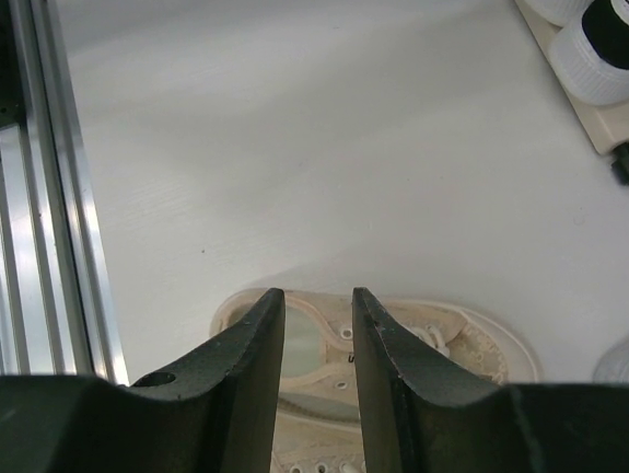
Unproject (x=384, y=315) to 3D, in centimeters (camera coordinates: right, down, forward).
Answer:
(1.9, 2.1, 11.3)

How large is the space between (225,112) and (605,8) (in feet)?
1.052

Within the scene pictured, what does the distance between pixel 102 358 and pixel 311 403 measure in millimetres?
194

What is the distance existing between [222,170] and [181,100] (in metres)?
0.089

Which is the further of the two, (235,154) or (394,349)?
(235,154)

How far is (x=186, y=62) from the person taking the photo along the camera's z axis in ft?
1.430

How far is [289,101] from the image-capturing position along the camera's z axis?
0.414m

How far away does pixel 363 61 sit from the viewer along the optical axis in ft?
1.371

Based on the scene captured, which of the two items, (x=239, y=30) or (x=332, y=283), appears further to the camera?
(x=239, y=30)

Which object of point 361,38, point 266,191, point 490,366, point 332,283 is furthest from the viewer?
point 361,38

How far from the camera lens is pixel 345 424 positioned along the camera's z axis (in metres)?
0.290

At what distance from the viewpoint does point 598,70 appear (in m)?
0.324

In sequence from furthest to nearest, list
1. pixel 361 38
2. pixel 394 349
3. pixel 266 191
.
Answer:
pixel 361 38 → pixel 266 191 → pixel 394 349

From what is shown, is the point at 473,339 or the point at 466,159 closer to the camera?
the point at 473,339

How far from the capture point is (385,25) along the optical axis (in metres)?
0.426

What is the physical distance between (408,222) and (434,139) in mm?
84

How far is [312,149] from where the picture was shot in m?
0.399

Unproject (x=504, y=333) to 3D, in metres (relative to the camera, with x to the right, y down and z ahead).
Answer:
(0.135, 0.069, 0.298)

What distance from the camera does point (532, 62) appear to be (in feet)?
1.315

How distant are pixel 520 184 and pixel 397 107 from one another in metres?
0.131

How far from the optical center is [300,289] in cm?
36.5

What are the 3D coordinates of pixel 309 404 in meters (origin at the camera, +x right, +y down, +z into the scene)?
(-0.004, 0.117, 0.297)

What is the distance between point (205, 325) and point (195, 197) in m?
0.117
